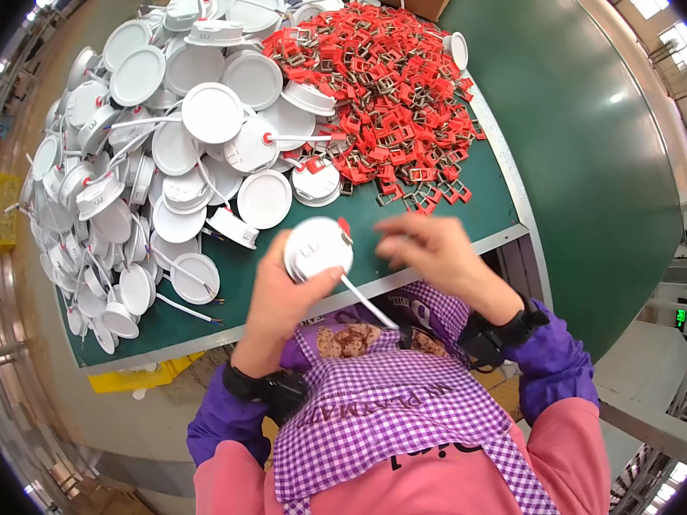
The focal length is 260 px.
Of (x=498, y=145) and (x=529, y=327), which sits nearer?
(x=529, y=327)

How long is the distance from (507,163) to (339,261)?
12.81 inches

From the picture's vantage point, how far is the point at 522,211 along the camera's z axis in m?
0.352

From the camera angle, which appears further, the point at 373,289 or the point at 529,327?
the point at 373,289

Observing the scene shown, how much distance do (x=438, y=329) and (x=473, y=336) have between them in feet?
0.530

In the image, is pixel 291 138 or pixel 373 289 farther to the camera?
pixel 373 289

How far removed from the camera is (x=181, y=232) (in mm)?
274

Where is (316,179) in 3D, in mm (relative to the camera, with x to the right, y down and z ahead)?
(-34, -97, 319)

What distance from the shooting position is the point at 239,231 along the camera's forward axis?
0.910 feet

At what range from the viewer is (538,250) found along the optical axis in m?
0.358

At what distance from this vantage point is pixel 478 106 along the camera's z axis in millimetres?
349

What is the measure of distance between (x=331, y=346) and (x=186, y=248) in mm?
247

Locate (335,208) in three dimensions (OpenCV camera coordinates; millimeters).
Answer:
(-11, -64, 346)

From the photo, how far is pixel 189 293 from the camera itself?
30.6 centimetres

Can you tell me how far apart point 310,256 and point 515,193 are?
0.339 metres

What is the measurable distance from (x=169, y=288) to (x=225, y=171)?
19.1 cm

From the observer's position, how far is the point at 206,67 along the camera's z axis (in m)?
0.206

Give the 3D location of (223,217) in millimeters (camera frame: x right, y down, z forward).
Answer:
(-138, -46, 279)

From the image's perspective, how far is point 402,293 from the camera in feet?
1.475

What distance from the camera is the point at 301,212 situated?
0.340m

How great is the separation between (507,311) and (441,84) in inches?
11.60
